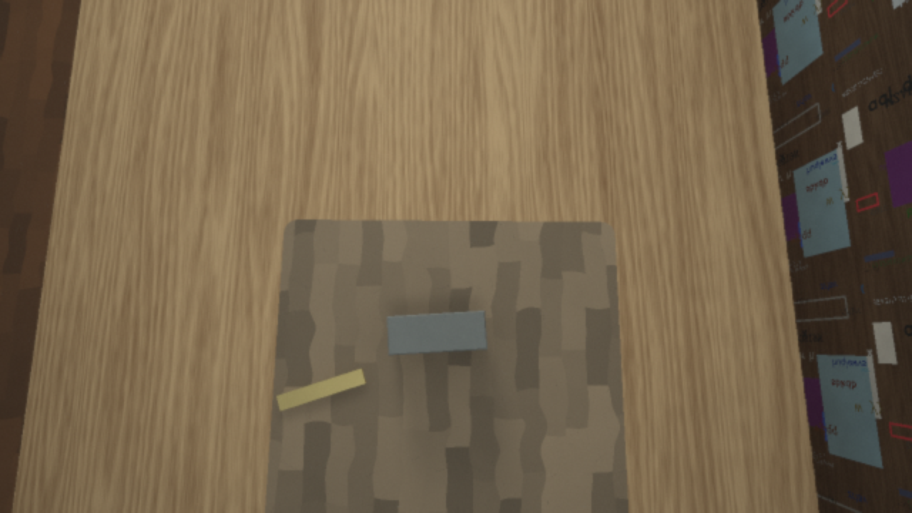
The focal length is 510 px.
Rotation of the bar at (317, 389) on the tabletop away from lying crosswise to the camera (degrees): 18
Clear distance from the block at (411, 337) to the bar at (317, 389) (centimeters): 3
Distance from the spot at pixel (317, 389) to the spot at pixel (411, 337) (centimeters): 10
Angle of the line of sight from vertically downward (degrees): 10
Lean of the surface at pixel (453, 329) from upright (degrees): 90
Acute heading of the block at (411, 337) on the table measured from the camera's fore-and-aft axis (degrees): 84
